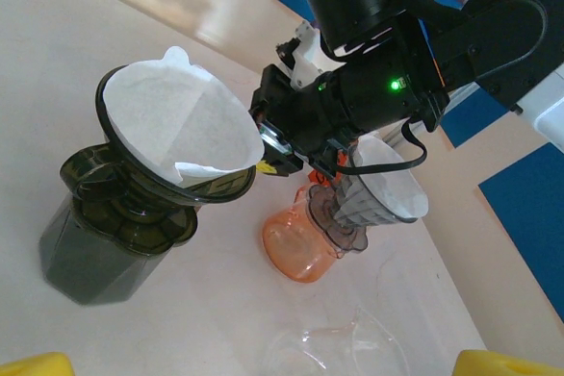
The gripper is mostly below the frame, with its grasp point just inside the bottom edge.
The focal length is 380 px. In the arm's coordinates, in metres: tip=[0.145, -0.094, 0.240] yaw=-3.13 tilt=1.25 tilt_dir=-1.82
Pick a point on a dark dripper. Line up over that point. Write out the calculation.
Dark dripper: at (121, 207)
Going straight down, the gripper lands: below the picture
Gap right in the picture ≈ -0.020 m
Gap up in the picture ≈ 0.146 m
Picture right, in the arm's axes = (cos(yaw), sin(yaw)) = (cos(-3.13), sin(-3.13)) = (-1.000, -0.012)
Picture up, in the arm's axes = (-sin(yaw), cos(yaw)) = (0.012, -1.000)
Move = gap right * picture right + gap up * picture up = -0.020 * (-1.000, -0.012) + 0.146 * (0.012, -1.000) = (0.022, -0.146) m
Goal = tip + move = (0.145, -0.094) + (0.022, -0.146) = (0.167, -0.240) m
Length of the move = sqrt(0.022^2 + (-0.146)^2) = 0.148 m
Lined up before the move (within 0.02 m)? 0.148 >= 0.02, so no
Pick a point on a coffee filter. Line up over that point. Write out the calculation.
Coffee filter: at (179, 115)
Going straight down, the gripper lands: below the picture
Gap right in the picture ≈ -0.014 m
Gap up in the picture ≈ 0.186 m
Picture right, in the arm's axes = (cos(yaw), sin(yaw)) = (cos(-3.13), sin(-3.13)) = (-1.000, -0.012)
Picture up, in the arm's axes = (-sin(yaw), cos(yaw)) = (0.012, -1.000)
Move = gap right * picture right + gap up * picture up = -0.014 * (-1.000, -0.012) + 0.186 * (0.012, -1.000) = (0.016, -0.186) m
Goal = tip + move = (0.145, -0.094) + (0.016, -0.186) = (0.161, -0.280) m
Length of the move = sqrt(0.016^2 + (-0.186)^2) = 0.187 m
Lined up before the move (within 0.02 m)? 0.187 >= 0.02, so no
